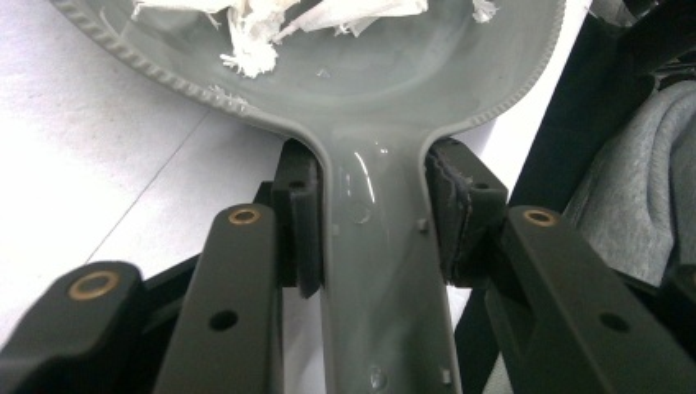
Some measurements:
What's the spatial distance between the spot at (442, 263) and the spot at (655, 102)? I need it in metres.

0.249 m.

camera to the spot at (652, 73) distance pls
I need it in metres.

0.306 m.

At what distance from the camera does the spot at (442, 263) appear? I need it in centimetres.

8.8 cm.

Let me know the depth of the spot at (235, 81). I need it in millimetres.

99 mm.

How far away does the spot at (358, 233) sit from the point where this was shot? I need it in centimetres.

8.6 cm.

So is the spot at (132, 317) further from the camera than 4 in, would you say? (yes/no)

No.

